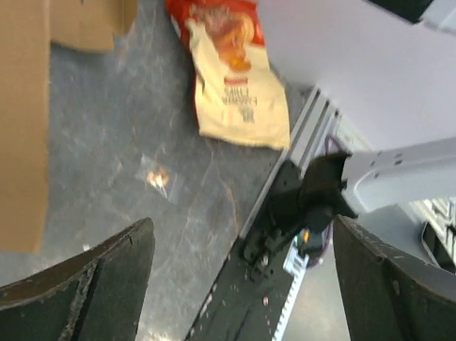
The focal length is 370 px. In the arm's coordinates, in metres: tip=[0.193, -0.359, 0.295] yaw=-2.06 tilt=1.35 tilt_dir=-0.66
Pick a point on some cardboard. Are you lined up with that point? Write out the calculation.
Cardboard: pixel (94, 9)
Where the gripper would land if lowered vertically: (71, 297)
Error right in the picture ≈ -0.040 m (as if seen from straight overhead; perspective puts the point's pixel right of the landing spot)
Error up in the picture ≈ 0.354 m
Picture right, in the arm's axes = (cos(yaw), sin(yaw)) = (cos(-2.06), sin(-2.06)) = (-0.470, -0.883)
Picture up, in the arm's axes = (-sin(yaw), cos(yaw)) = (0.883, -0.470)
Move = error right · picture right + error up · picture up = -0.040 · (-0.470, -0.883) + 0.354 · (0.883, -0.470) = (0.331, -0.131) m
Goal = tip + move = (0.193, -0.359) + (0.331, -0.131) = (0.524, -0.490) m
Distance to move = √(0.331² + (-0.131)²) = 0.356 m
Lined up (within 0.02 m)? 0.356 ≥ 0.02, so no
